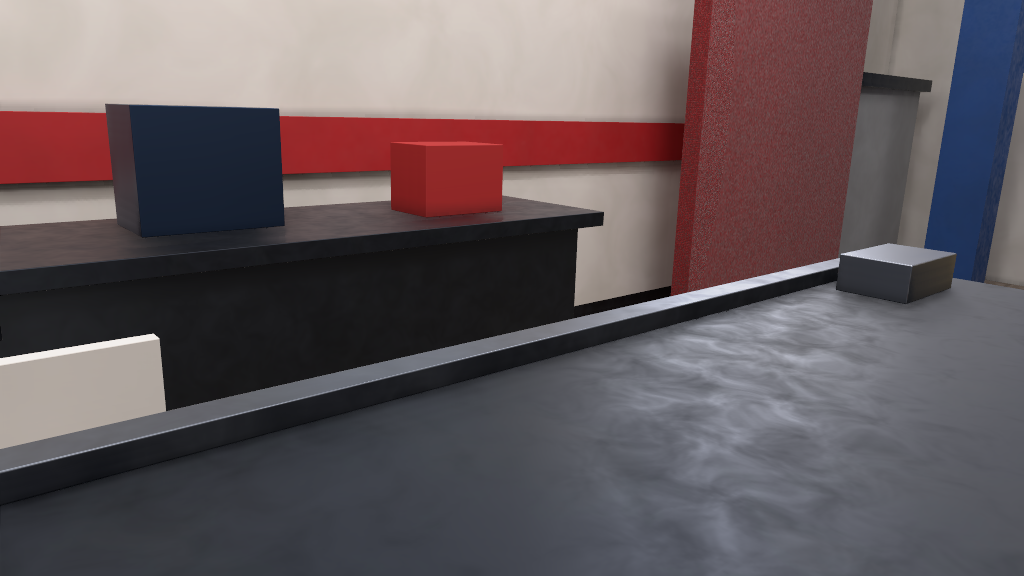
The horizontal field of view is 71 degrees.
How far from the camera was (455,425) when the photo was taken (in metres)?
0.63

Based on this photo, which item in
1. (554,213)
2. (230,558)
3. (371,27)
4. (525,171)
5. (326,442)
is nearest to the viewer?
(230,558)

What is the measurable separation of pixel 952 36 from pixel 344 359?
5363mm

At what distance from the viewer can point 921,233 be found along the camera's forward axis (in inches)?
216.52

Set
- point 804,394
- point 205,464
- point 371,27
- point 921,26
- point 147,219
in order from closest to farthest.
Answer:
point 205,464 → point 804,394 → point 147,219 → point 371,27 → point 921,26

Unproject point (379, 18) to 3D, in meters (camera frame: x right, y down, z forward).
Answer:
(-0.498, -1.013, 2.717)

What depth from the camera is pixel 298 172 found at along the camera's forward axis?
259.0cm

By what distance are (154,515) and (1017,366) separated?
0.89 m

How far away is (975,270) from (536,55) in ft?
10.60

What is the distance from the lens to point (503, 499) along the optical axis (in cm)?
51.1

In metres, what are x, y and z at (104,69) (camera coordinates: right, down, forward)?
(-1.224, -0.657, 2.171)

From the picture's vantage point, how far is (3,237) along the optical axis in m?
1.42

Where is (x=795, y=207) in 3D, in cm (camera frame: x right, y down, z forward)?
(163.3, -46.4, 416.2)

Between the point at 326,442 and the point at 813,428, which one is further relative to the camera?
the point at 813,428

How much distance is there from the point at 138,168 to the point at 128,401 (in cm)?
57.6

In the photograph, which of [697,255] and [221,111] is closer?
[221,111]

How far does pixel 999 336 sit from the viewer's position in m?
0.94

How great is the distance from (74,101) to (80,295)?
1.17 meters

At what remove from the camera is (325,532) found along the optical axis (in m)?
0.47

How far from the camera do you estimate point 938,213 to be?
461.7cm

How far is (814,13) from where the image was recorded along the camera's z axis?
12.743 ft

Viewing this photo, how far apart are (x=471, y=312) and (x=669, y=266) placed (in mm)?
2568

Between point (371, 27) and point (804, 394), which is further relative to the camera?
point (371, 27)
